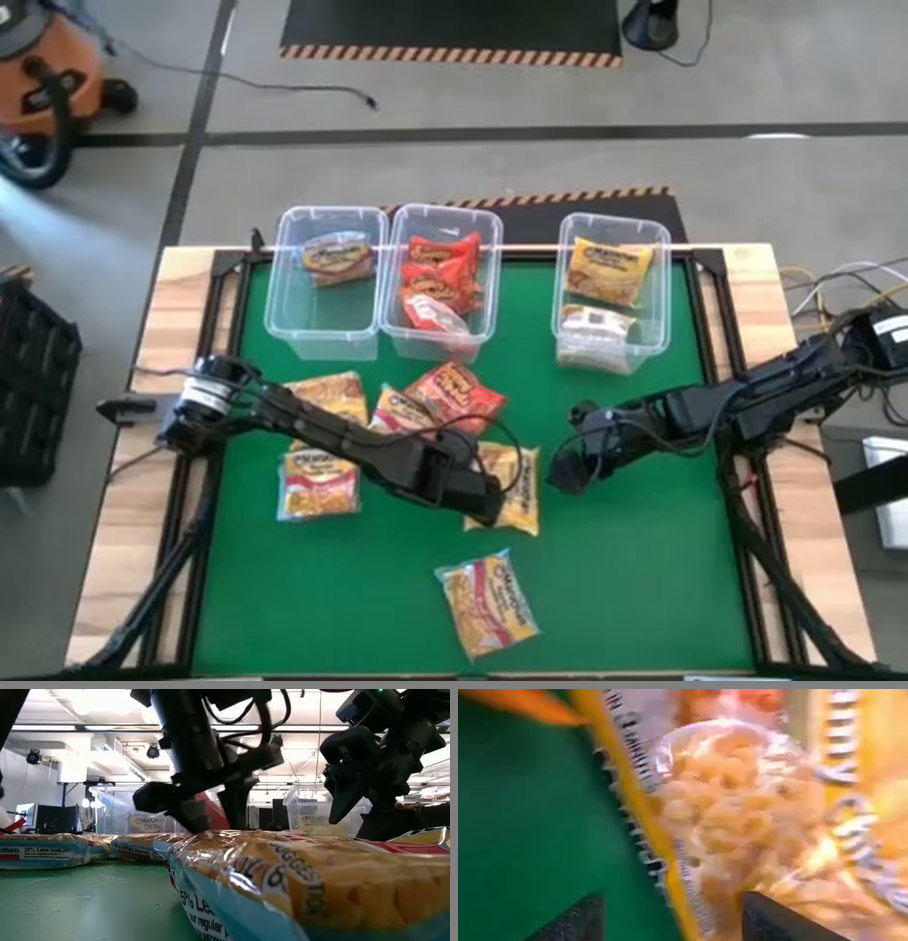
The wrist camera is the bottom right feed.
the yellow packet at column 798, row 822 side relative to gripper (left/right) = right
